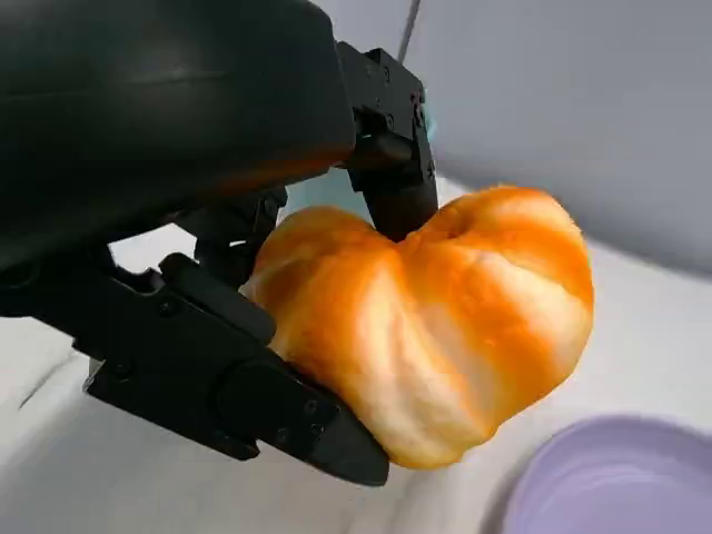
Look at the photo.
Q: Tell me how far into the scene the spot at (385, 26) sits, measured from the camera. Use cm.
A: 31.1 centimetres.
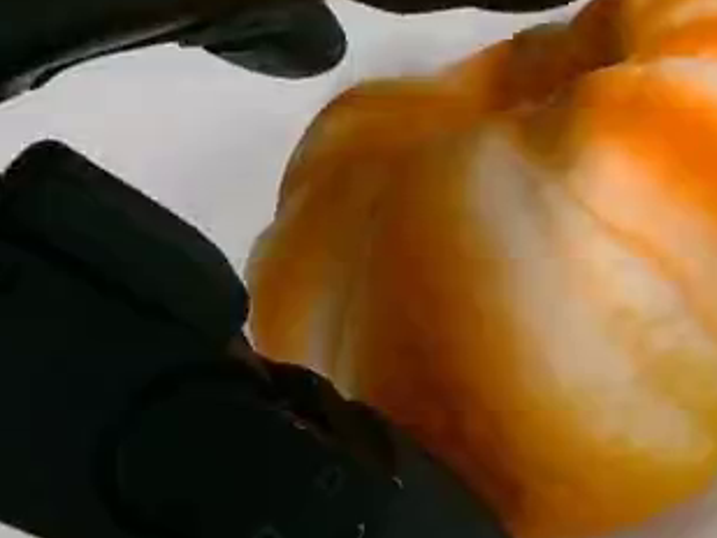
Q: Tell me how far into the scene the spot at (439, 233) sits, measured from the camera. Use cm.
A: 12.1 centimetres.
